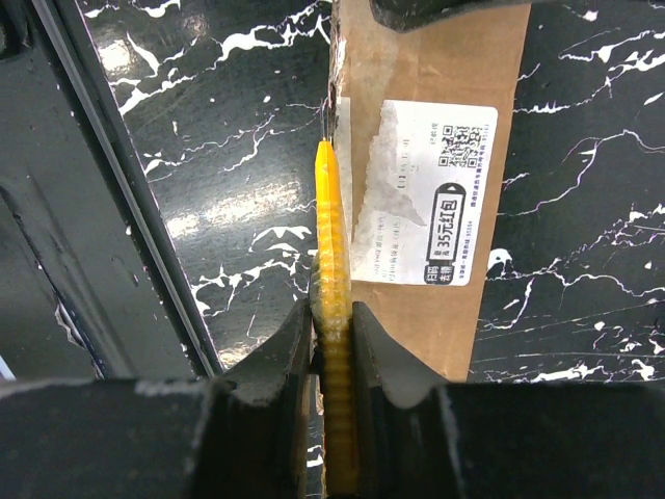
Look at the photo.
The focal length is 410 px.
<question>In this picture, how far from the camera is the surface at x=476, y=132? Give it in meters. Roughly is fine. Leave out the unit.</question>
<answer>0.16</answer>
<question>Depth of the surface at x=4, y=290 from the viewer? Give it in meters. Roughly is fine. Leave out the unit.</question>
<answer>0.26</answer>
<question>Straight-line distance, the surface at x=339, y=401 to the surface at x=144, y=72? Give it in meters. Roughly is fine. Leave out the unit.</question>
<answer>0.20</answer>
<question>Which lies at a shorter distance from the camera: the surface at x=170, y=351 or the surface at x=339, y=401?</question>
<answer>surface at x=339, y=401</answer>
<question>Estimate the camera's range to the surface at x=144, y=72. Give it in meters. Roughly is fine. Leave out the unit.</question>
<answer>0.22</answer>
